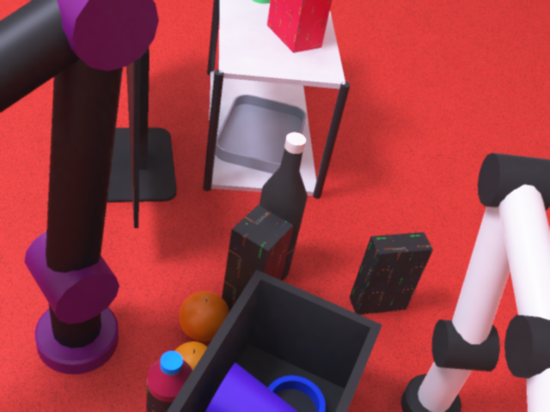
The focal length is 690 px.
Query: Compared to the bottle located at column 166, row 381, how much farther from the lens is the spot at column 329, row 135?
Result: 35.4 cm
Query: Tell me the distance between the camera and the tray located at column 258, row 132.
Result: 151.3 cm
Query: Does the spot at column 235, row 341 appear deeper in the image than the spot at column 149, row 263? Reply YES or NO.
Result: NO
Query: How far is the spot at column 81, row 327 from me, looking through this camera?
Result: 101.2 cm
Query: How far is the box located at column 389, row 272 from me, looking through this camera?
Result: 113.9 cm
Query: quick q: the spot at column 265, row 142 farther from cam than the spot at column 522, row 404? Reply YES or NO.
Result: YES
